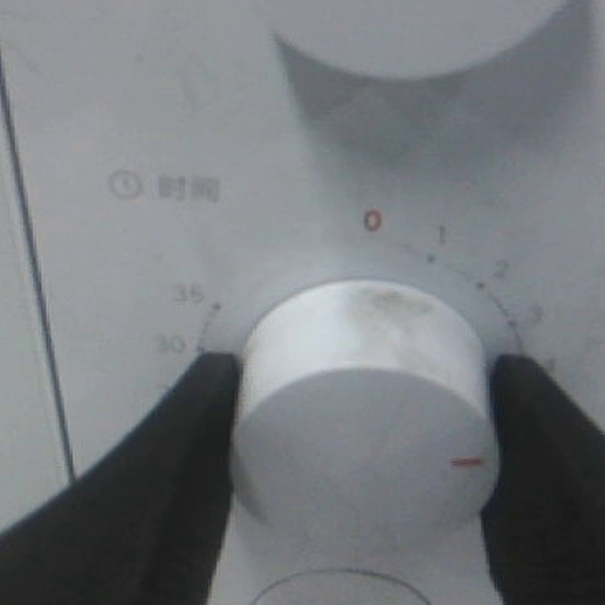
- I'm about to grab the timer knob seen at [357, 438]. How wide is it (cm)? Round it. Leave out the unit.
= 3
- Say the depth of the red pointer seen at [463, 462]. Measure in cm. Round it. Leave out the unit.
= 11
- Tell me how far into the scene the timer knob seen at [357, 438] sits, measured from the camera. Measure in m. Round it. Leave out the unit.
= 0.11
